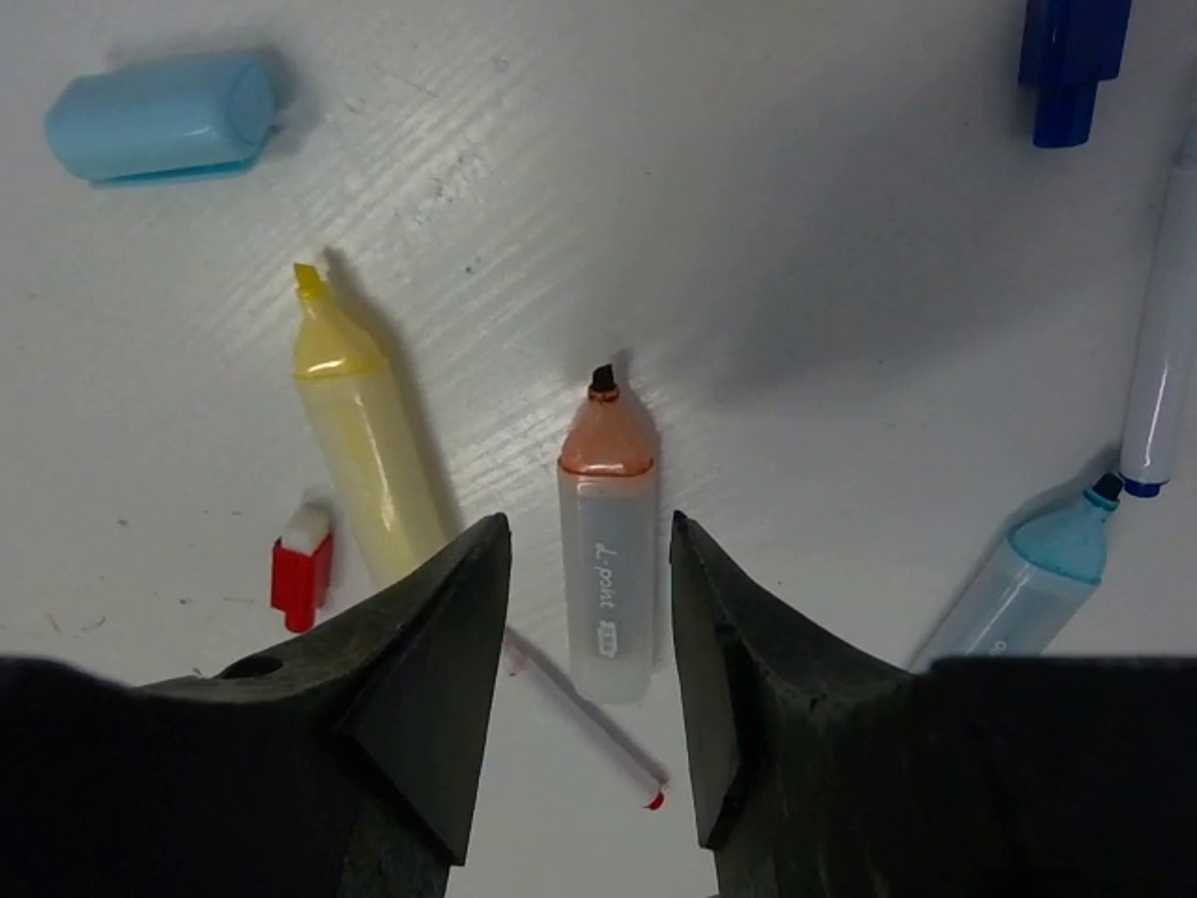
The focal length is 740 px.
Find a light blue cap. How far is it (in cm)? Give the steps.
Pixel: (189, 116)
Endpoints: (45, 132), (276, 109)
Apparent size = √((276 - 45)² + (132 - 109)²) = 232 px
Physical size ≈ 4.3 cm
Depth = focal length · physical size / apparent size = 740 · 4.3 / 232 = 13.7 cm
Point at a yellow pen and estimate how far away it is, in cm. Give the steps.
Pixel: (363, 421)
Endpoints: (316, 434), (402, 402)
Apparent size = √((402 - 316)² + (434 - 402)²) = 92 px
Physical size ≈ 2.2 cm
Depth = focal length · physical size / apparent size = 740 · 2.2 / 92 = 17.7 cm
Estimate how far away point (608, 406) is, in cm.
17.0
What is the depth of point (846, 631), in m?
0.20
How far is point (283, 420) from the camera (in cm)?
19.4
